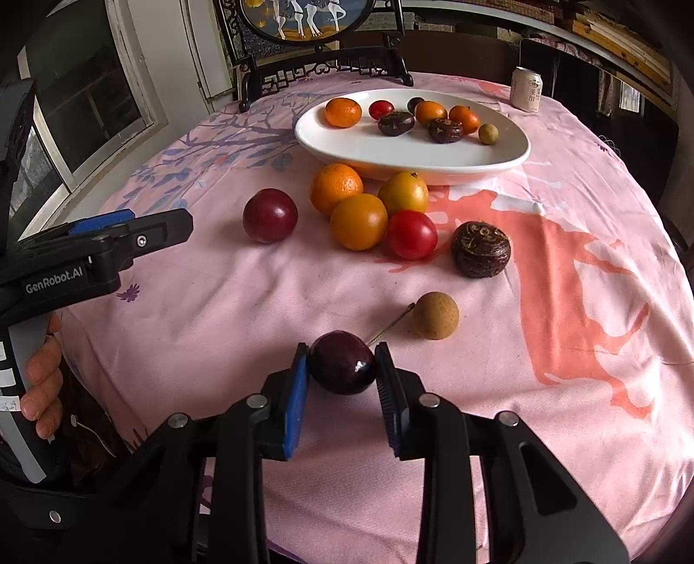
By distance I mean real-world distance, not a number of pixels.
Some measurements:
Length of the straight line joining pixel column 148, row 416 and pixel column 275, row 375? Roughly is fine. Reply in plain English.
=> A string stretched from pixel column 148, row 416 to pixel column 275, row 375 would measure 9 centimeters.
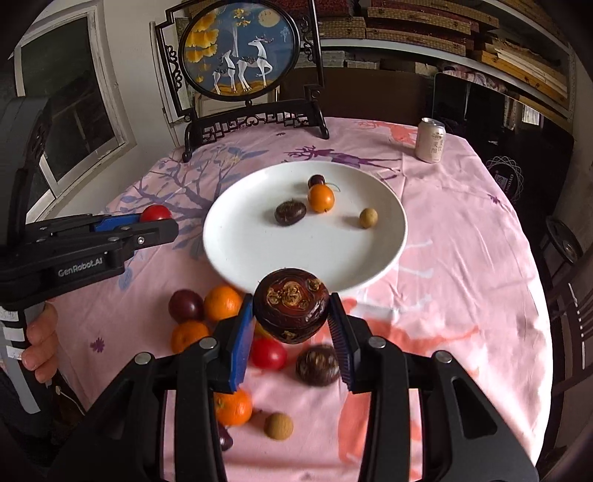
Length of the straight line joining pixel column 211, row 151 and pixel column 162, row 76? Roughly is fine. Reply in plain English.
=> A string stretched from pixel column 211, row 151 to pixel column 162, row 76 would measure 114 centimeters.
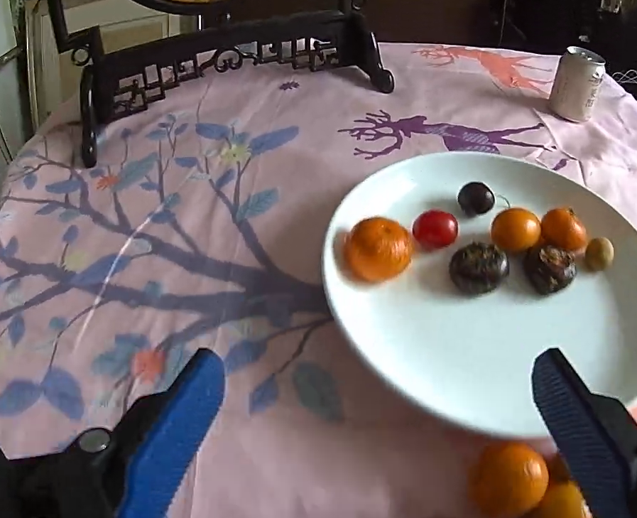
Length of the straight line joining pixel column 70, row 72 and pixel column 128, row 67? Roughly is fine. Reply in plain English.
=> A string stretched from pixel column 70, row 72 to pixel column 128, row 67 would measure 98 centimeters.
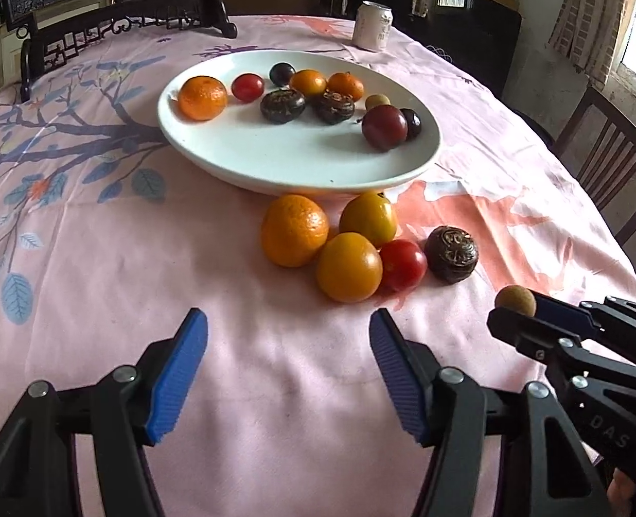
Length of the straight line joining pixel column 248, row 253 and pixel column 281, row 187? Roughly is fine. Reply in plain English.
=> A string stretched from pixel column 248, row 253 to pixel column 281, row 187 would measure 4 centimeters.
